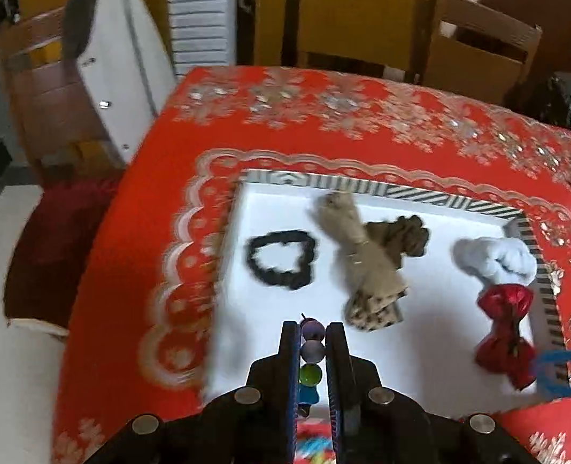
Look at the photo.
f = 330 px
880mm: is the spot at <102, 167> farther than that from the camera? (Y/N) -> Y
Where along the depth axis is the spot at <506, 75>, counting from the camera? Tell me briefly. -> Close to 772mm.
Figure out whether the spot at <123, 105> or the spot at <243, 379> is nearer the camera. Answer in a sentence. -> The spot at <243, 379> is nearer the lens.
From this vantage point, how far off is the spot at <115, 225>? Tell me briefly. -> Estimated at 326mm.
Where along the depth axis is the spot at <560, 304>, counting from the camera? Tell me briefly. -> Roughly 292mm.
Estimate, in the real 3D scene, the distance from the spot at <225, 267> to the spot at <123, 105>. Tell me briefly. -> Close to 647mm.
